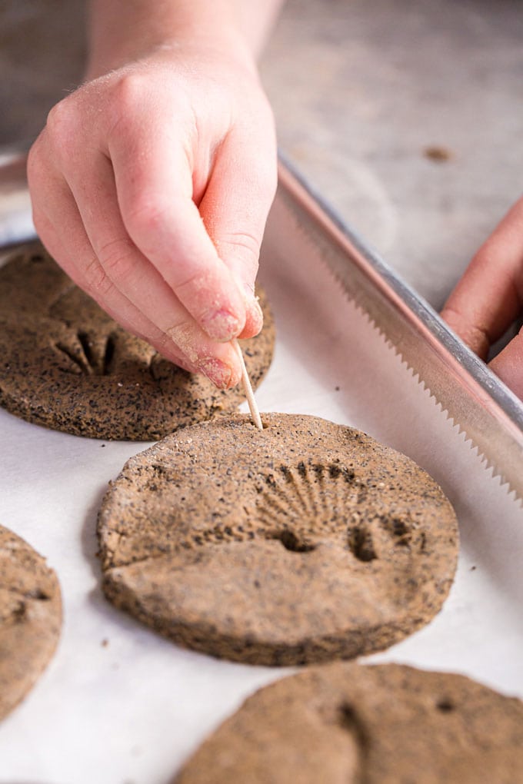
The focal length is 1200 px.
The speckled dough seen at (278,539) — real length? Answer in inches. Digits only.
3.2
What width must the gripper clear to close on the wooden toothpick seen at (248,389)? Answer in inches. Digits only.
0.1
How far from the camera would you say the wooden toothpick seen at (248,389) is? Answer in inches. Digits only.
11.7
